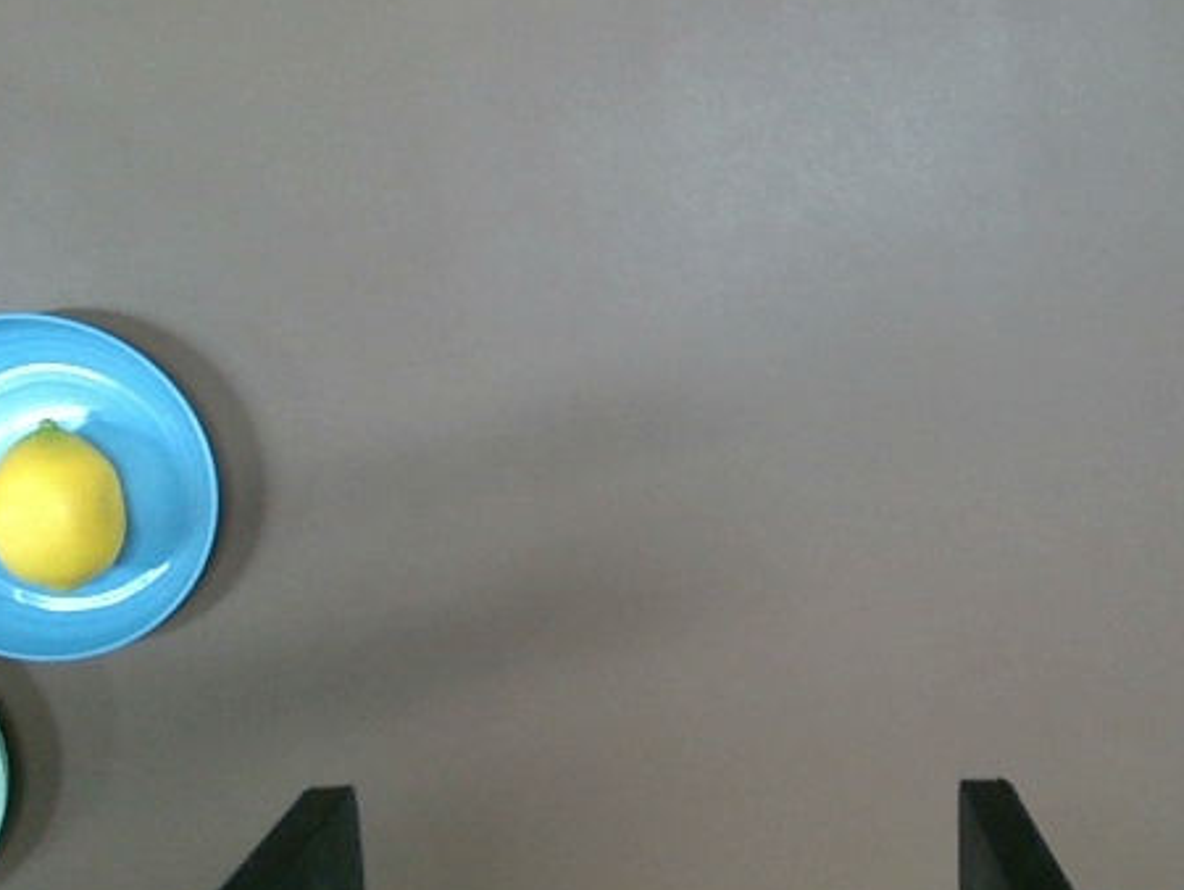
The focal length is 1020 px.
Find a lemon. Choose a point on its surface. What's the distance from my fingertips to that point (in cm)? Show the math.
Where the fingertips would meet: at (662, 796), depth ≈ 16.4 cm
Lemon: at (53, 493), depth ≈ 53.0 cm
Ahead = object depth − fingertip depth = 53.0 − 16.4 = 36.6 cm
Right of the fingertips ≈ -34.4 cm
Down from the fingertips ≈ -2.4 cm
Total distance = √(ahead² + right² + down²) = √(36.6² + (-34.4)² + (-2.4)²) = 50.3 cm
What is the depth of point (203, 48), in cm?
55.7
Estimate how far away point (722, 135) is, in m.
0.578
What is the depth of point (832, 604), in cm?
62.1
